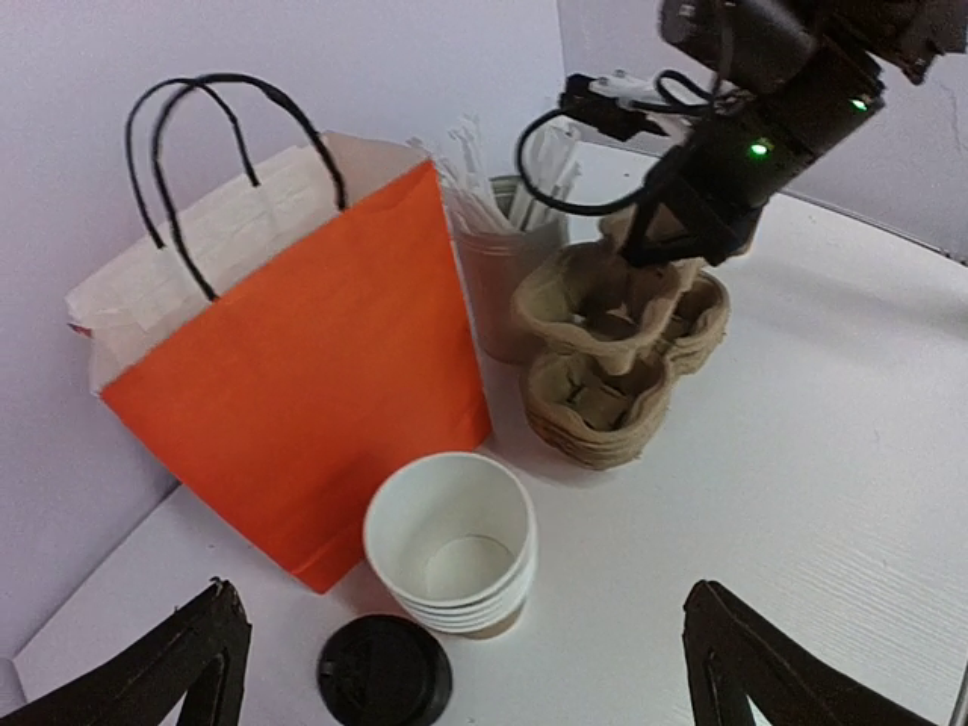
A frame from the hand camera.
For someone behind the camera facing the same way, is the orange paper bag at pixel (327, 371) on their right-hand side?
no
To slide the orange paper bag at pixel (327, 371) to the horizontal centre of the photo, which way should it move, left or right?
right
